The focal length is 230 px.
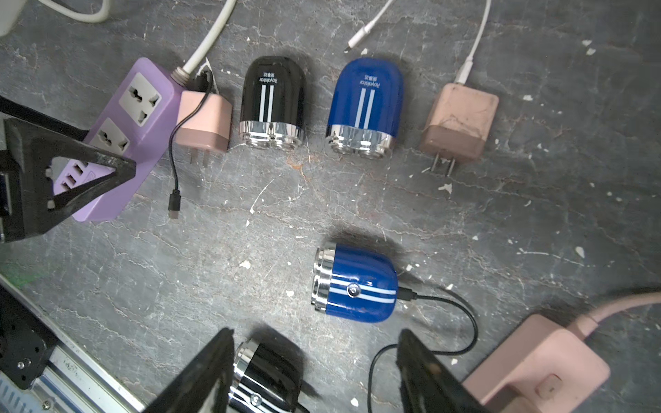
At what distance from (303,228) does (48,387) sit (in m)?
0.360

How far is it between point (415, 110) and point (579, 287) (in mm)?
192

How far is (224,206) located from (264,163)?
5.8 cm

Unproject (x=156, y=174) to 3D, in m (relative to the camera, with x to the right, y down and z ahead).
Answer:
(-0.171, -0.032, 0.244)

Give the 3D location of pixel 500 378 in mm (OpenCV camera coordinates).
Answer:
(141, 124, 179)

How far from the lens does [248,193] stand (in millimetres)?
229

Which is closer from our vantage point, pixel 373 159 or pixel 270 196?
pixel 373 159

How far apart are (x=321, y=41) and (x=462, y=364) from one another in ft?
0.986

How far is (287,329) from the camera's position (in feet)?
0.748

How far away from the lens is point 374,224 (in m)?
0.212

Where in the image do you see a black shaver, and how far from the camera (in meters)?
[266, 379], 0.204 meters

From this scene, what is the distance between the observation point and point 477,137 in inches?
6.75

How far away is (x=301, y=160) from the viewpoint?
220mm

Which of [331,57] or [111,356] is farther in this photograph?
[111,356]

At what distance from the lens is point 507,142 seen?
0.634 feet

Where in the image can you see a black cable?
(461, 304)

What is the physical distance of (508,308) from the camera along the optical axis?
0.650ft

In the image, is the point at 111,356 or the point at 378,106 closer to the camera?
the point at 378,106

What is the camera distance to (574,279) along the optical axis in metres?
0.190
